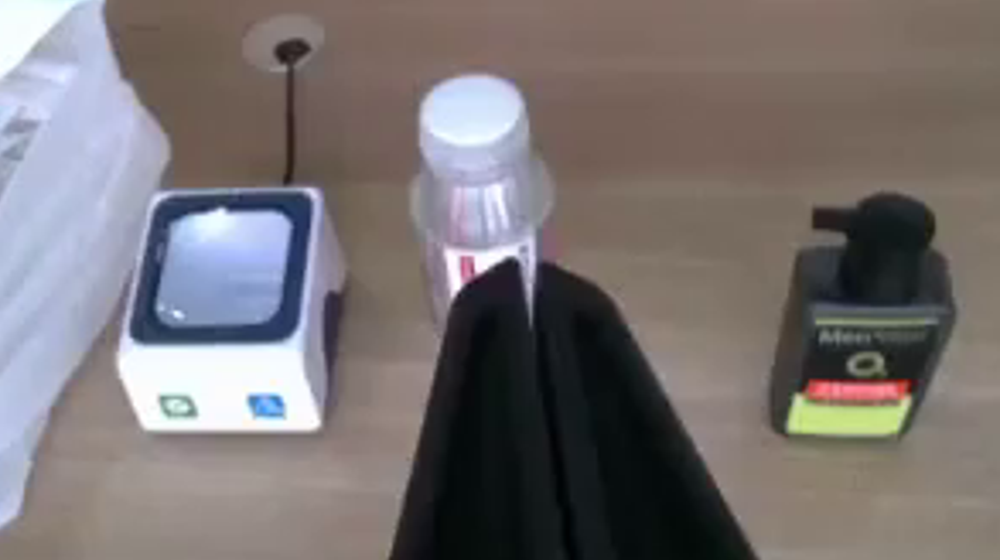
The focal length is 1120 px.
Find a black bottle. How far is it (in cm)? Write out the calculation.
Position in the image: (854, 332)
Endpoints: (789, 303), (949, 337)
Apparent size = √((949 - 789)² + (337 - 303)²) = 164 px
Physical size ≈ 6.5 cm
Distance from the camera = focal length × physical size / apparent size = 1120 × 6.5 / 164 = 44.4 cm
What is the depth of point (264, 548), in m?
0.53
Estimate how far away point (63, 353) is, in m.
0.58
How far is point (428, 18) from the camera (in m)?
0.74
